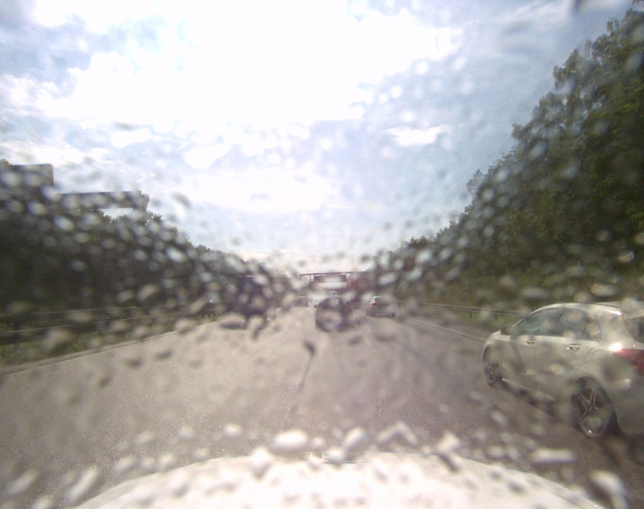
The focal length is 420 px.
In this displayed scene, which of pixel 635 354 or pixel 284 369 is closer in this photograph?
pixel 635 354

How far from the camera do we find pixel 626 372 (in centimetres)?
367

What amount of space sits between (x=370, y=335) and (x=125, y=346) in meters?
8.34

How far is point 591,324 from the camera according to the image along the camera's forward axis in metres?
4.57

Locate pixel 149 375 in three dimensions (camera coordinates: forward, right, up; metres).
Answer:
(8.06, -3.37, -2.35)

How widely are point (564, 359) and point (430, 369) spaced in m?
3.72

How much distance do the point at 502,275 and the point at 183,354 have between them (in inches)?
1261

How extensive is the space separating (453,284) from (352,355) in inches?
1749

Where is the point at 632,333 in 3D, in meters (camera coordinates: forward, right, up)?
(3.91, 2.96, -0.75)

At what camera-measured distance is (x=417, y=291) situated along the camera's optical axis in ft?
199

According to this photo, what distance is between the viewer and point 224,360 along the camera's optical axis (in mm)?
10123

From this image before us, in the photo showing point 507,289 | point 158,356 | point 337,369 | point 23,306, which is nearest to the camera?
point 337,369

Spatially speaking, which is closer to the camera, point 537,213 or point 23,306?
point 537,213

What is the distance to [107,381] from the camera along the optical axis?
24.7 feet

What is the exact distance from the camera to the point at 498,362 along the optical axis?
6474mm

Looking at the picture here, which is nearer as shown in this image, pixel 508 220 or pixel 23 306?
pixel 508 220

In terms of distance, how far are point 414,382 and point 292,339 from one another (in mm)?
8116

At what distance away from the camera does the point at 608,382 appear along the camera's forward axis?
3876 millimetres

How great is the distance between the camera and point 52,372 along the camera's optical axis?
29.0ft

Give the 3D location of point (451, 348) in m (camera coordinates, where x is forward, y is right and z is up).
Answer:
(11.52, 3.63, -2.62)

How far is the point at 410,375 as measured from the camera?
7787 millimetres

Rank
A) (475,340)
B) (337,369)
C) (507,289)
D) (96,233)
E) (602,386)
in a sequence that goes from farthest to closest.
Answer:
(96,233) > (507,289) > (475,340) > (337,369) > (602,386)

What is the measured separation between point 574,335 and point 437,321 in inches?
750
